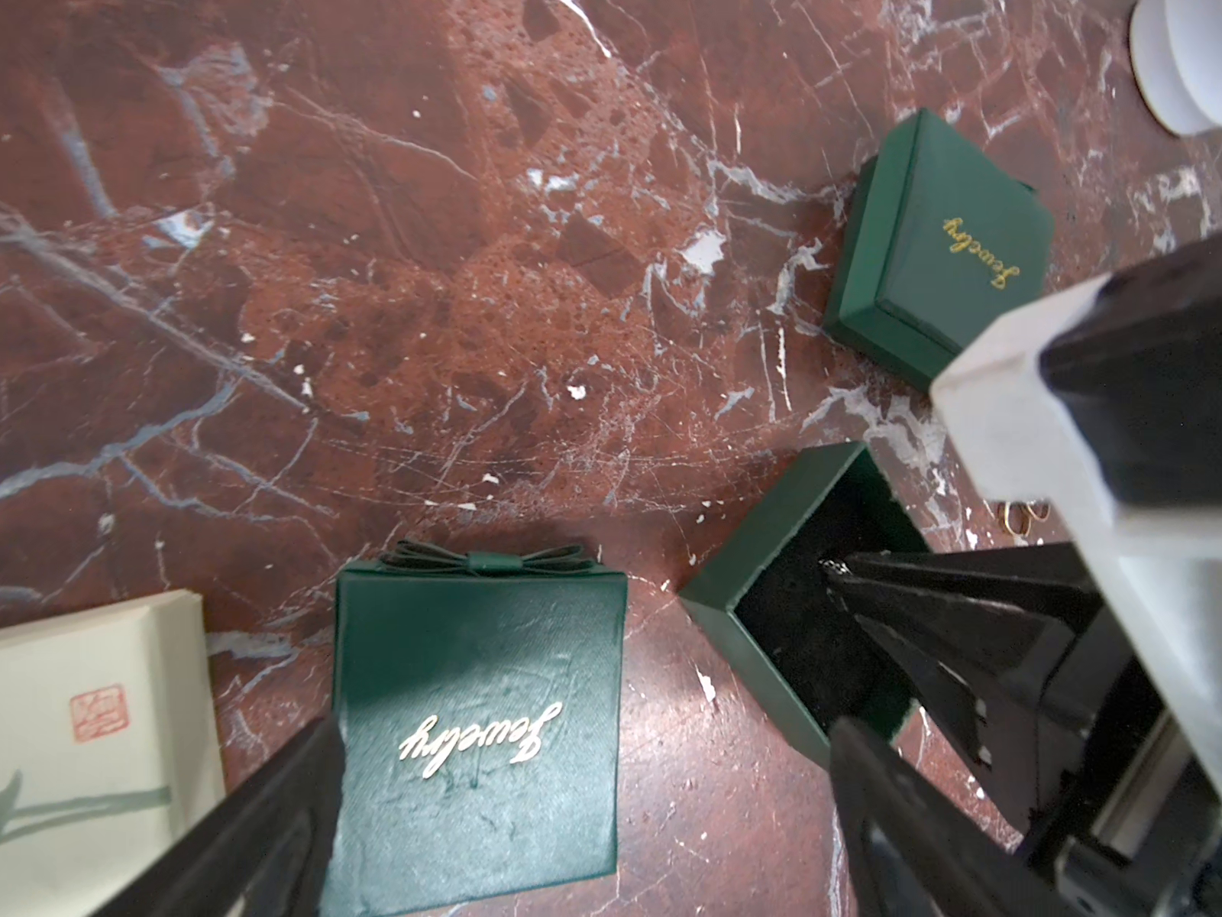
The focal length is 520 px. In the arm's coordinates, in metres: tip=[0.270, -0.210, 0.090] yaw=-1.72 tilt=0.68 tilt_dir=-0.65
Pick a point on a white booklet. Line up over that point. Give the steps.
White booklet: at (41, 766)
Spot straight below the gripper: (519, 666)
Gap right in the picture ≈ -0.098 m
Gap up in the picture ≈ -0.006 m
Picture right, in the arm's axes = (cos(yaw), sin(yaw)) = (cos(-1.72), sin(-1.72)) = (-0.149, -0.989)
Picture up, in the arm's axes = (-sin(yaw), cos(yaw)) = (0.989, -0.149)
Move = gap right × picture right + gap up × picture up = -0.098 × (-0.149, -0.989) + (-0.006) × (0.989, -0.149) = (0.009, 0.098) m
New position = tip + move = (0.270, -0.210) + (0.009, 0.098) = (0.279, -0.112) m
Length of the move = √(0.009² + 0.098²) = 0.098 m
Lined up before the move (within 0.02 m)? 0.098 ≥ 0.02, so no
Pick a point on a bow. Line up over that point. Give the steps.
Bow: at (418, 558)
Spot straight below the gripper: (519, 666)
Gap right in the picture ≈ -0.029 m
Gap up in the picture ≈ 0.029 m
Picture right, in the arm's axes = (cos(yaw), sin(yaw)) = (cos(-1.72), sin(-1.72)) = (-0.149, -0.989)
Picture up, in the arm's axes = (-sin(yaw), cos(yaw)) = (0.989, -0.149)
Move = gap right × picture right + gap up × picture up = -0.029 × (-0.149, -0.989) + 0.029 × (0.989, -0.149) = (0.033, 0.024) m
New position = tip + move = (0.270, -0.210) + (0.033, 0.024) = (0.303, -0.186) m
Length of the move = √(0.033² + 0.024²) = 0.041 m
Lined up before the move (within 0.02 m)? 0.041 ≥ 0.02, so no
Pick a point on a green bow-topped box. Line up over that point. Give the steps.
Green bow-topped box: at (948, 237)
Spot straight below the gripper: (519, 666)
Gap right in the picture ≈ 0.164 m
Gap up in the picture ≈ 0.141 m
Picture right, in the arm's axes = (cos(yaw), sin(yaw)) = (cos(-1.72), sin(-1.72)) = (-0.149, -0.989)
Picture up, in the arm's axes = (-sin(yaw), cos(yaw)) = (0.989, -0.149)
Move = gap right × picture right + gap up × picture up = 0.164 × (-0.149, -0.989) + 0.141 × (0.989, -0.149) = (0.115, -0.183) m
New position = tip + move = (0.270, -0.210) + (0.115, -0.183) = (0.385, -0.393) m
Length of the move = √(0.115² + (-0.183)²) = 0.216 m
Lined up before the move (within 0.02 m)? 0.216 ≥ 0.02, so no
